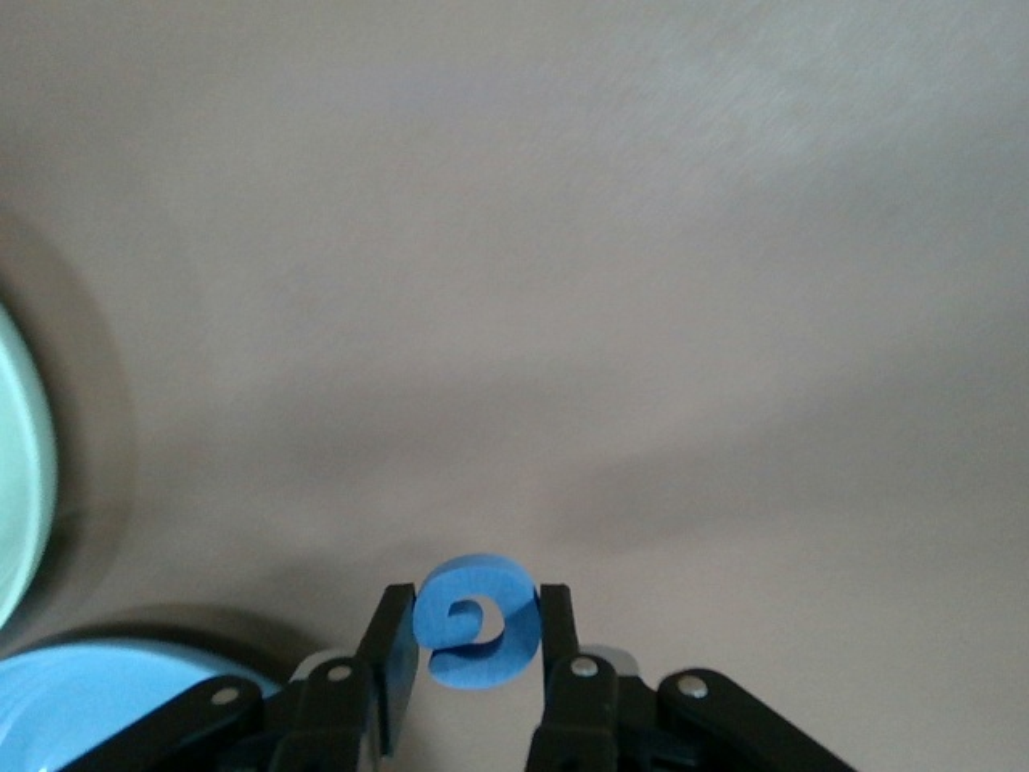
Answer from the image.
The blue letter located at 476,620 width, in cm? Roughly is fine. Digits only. 3
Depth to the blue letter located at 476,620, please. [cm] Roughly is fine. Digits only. 15
